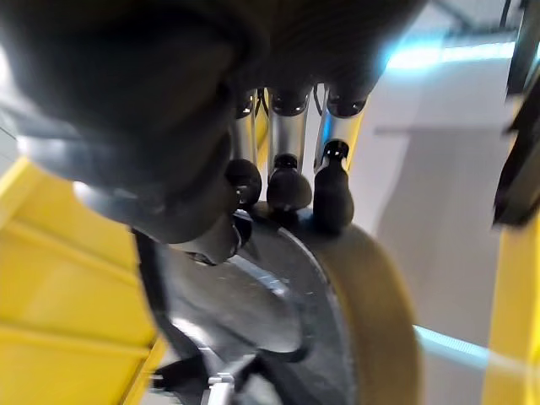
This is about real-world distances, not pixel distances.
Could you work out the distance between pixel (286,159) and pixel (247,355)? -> 153 mm.
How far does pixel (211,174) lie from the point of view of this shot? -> 76 mm.
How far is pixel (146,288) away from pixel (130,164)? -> 230 mm.
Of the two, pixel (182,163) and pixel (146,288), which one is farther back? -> Pixel (146,288).
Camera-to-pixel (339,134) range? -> 129 mm.
